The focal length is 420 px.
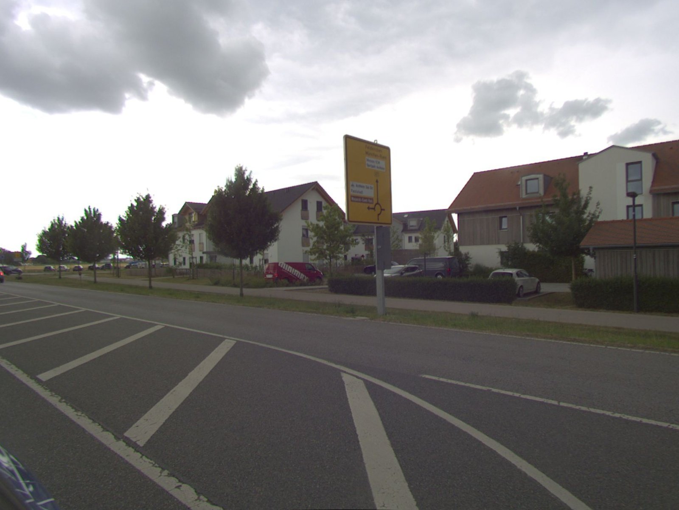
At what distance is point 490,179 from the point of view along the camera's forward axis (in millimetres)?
39142

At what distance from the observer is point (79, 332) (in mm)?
9390

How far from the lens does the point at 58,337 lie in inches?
346

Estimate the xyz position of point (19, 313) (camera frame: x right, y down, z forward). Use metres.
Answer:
(-10.33, 1.81, 13.87)

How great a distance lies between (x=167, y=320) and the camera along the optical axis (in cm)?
1147

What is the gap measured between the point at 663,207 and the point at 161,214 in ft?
114

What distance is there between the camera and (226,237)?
21.9 meters

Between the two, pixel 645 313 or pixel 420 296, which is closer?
pixel 645 313

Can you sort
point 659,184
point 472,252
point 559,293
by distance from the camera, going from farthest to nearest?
point 472,252, point 659,184, point 559,293

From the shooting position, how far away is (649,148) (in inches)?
1246

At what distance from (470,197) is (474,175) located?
4.59 metres

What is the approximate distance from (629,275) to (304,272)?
908 inches

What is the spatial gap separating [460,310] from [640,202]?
788 inches

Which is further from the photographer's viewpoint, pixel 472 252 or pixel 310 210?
pixel 310 210

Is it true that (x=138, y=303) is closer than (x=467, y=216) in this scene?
Yes

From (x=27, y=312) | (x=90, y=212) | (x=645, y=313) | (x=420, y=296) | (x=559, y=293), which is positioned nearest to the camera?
(x=27, y=312)

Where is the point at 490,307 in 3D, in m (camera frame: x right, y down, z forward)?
(6.36, 2.13, 17.73)

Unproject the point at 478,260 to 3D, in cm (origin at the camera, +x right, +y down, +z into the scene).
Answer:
(1203, 48, 3626)

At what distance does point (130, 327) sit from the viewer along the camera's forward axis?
1009cm

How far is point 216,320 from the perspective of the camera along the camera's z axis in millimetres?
11333

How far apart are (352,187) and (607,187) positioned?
2452 centimetres

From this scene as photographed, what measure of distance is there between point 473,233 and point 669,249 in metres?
20.5

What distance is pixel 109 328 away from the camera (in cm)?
995
